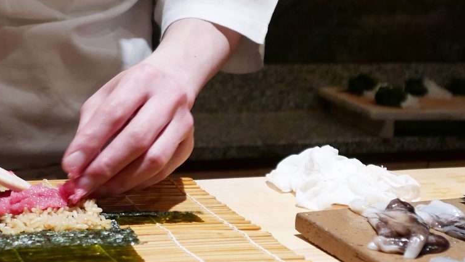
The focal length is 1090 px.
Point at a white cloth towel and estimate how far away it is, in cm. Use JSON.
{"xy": [339, 180], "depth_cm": 97.4}
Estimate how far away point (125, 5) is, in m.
1.131
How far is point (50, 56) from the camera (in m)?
1.081
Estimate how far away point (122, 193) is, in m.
0.961
